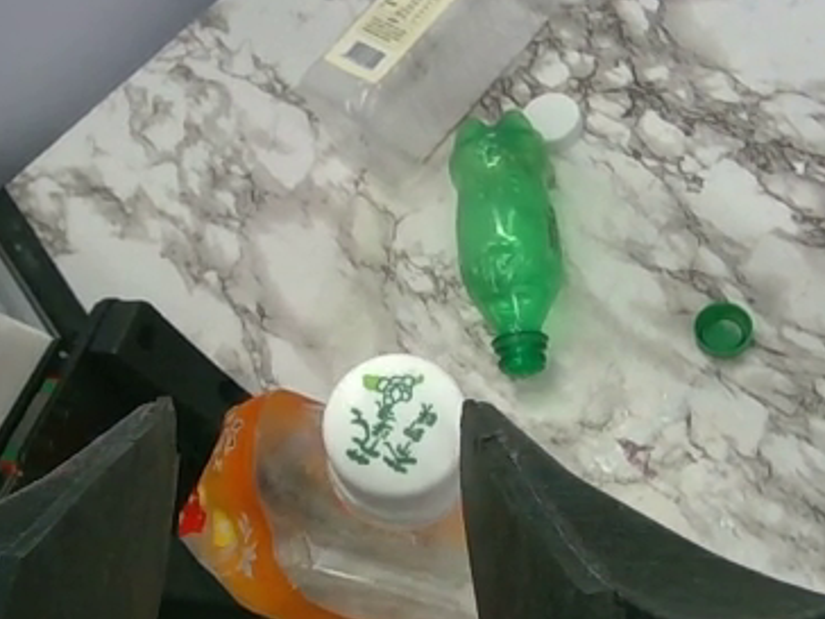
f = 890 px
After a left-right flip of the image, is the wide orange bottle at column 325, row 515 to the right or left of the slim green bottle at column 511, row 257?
Right
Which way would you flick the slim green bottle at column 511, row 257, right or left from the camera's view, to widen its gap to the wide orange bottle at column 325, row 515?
Right
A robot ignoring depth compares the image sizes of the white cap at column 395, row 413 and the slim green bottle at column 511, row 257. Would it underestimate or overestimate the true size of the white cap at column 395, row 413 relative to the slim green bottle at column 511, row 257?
Overestimate
